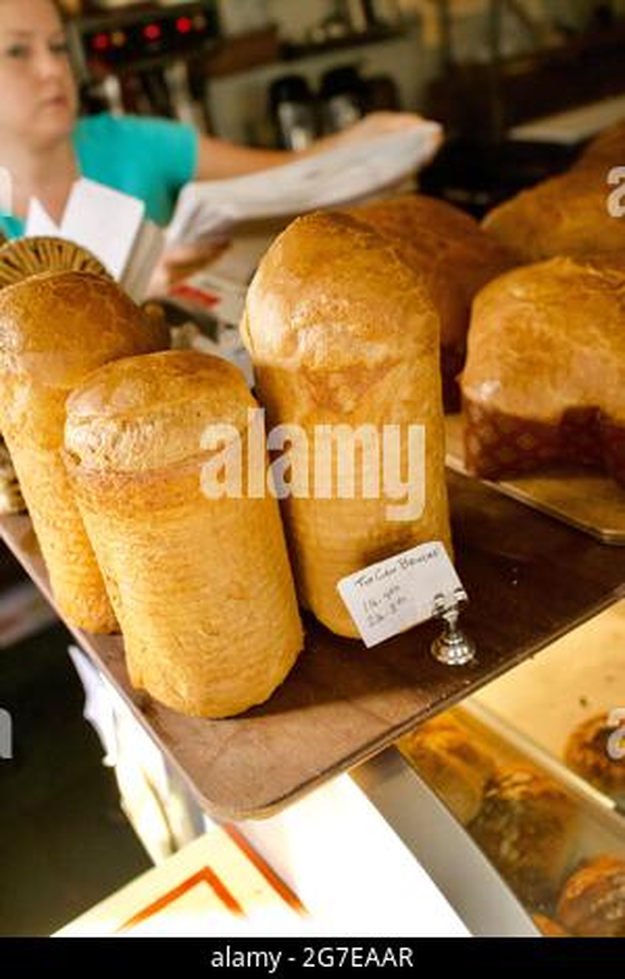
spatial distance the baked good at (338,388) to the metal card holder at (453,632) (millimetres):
151
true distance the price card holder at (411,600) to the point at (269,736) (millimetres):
109
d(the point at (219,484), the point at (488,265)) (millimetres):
396
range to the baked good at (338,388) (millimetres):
720
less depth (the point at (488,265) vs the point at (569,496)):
point at (569,496)
